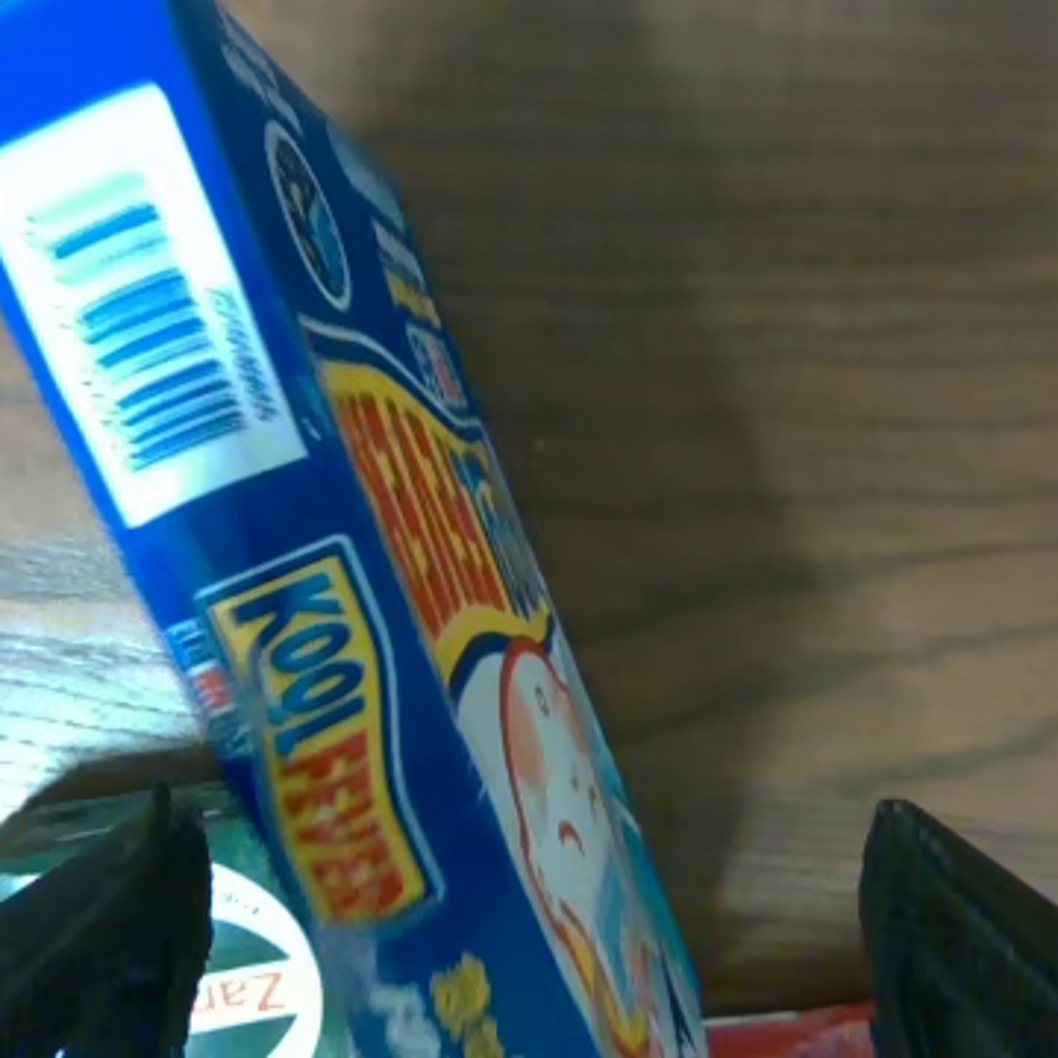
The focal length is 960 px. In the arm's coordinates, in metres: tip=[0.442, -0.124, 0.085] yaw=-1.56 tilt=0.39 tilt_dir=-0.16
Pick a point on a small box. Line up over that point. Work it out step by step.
Small box: pixel (186, 233)
Where the gripper would land: (532, 875)
Offset right in the picture: about -0.030 m
Offset up in the picture: about 0.060 m
Picture right, in the arm's axes = (cos(yaw), sin(yaw)) = (cos(-1.56), sin(-1.56)) = (0.011, -1.000)
Picture up, in the arm's axes = (-sin(yaw), cos(yaw)) = (1.000, 0.011)
Move = offset right * picture right + offset up * picture up = -0.030 * (0.011, -1.000) + 0.060 * (1.000, 0.011) = (0.060, 0.031) m
Goal = tip + move = (0.442, -0.124) + (0.060, 0.031) = (0.502, -0.093) m
Distance to move = sqrt(0.060^2 + 0.031^2) = 0.068 m
Lined up before moving (within 0.02 m)? 0.068 >= 0.02, so no
